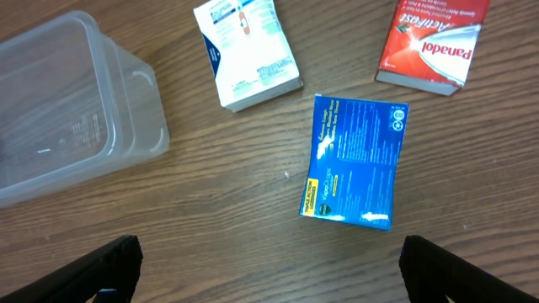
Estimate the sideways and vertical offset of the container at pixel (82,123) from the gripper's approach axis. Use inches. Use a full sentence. Aligning the claw with the container at pixel (82,123) in the gripper's own frame takes 9.2 in left and 1.6 in down.
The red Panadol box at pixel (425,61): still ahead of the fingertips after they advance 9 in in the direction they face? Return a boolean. False
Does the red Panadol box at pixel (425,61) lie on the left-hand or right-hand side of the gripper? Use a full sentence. In the photo, the red Panadol box at pixel (425,61) is found to the right of the gripper.
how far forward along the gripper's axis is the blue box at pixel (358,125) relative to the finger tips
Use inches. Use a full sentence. The approach-axis offset between the TCP and the blue box at pixel (358,125) is 6.1 in.
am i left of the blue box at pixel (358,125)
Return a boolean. True
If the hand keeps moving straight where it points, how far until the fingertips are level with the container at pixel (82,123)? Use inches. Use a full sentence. Counting only the direction the gripper points, the container at pixel (82,123) is ahead of the jaw tips by 9.9 in.
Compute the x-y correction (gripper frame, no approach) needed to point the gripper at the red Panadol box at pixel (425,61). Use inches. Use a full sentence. Aligning the claw with the red Panadol box at pixel (425,61) in the tool frame takes 5.3 in right and 1.7 in up.
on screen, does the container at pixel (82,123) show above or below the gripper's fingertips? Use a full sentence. In the picture, the container at pixel (82,123) is above the gripper's fingertips.
